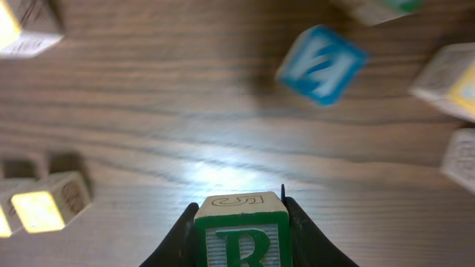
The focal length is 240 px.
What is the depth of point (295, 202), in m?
0.087
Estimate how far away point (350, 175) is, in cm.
16.4
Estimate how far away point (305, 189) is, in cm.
17.0
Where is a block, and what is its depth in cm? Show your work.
Position in the image: (323, 62)
Edge pixels: (301, 94), (340, 37)
Size in pixels = sqrt((340 - 301)**2 + (94 - 37)**2) = 69 px
Actual size ~ 3.1 cm
Distance from the camera = focal length * actual size / size in pixels = 240 * 3.1 / 69 = 10.8 cm
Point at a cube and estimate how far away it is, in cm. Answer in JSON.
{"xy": [53, 202], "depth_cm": 16.0}
